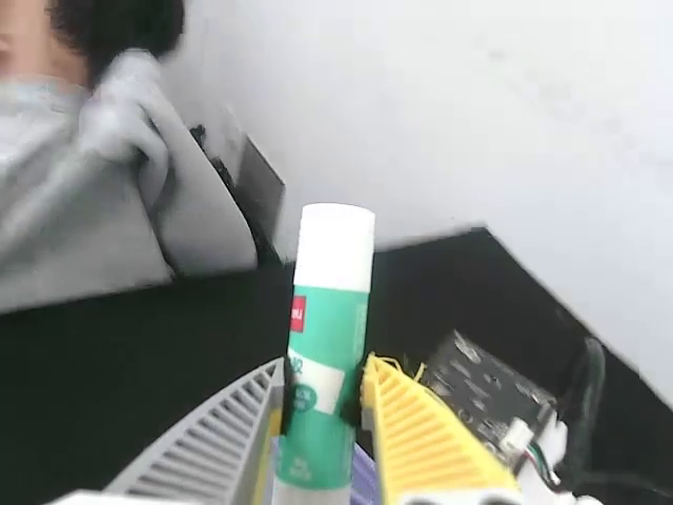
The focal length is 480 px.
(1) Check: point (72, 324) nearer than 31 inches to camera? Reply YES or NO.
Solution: YES.
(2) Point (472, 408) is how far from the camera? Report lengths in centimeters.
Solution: 49.4 centimeters.
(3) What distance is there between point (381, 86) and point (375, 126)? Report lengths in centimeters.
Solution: 7.2 centimeters.
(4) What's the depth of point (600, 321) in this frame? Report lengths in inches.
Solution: 25.4 inches.
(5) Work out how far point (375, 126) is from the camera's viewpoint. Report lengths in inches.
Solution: 35.8 inches.
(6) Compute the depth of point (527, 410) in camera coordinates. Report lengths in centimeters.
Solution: 51.0 centimeters.
